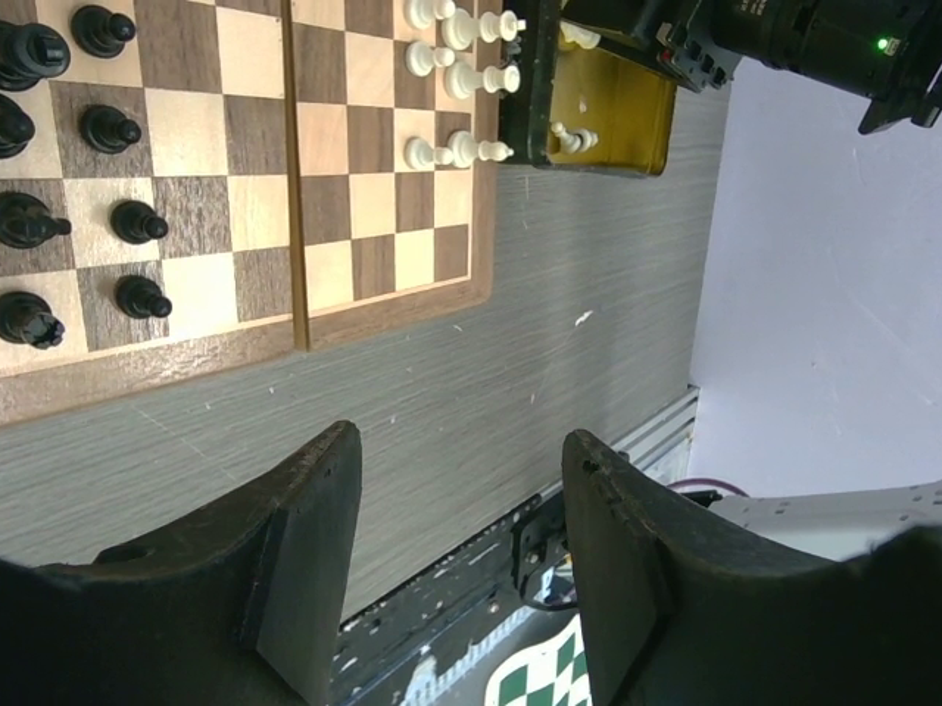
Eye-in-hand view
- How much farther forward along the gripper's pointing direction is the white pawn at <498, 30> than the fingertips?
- About 23.5 cm, forward only.
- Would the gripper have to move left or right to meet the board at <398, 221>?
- Left, no doubt.
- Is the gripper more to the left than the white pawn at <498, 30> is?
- yep
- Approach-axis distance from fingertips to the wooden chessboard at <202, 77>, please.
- Approximately 15.0 cm.
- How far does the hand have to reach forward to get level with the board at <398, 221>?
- Something like 18.3 cm.
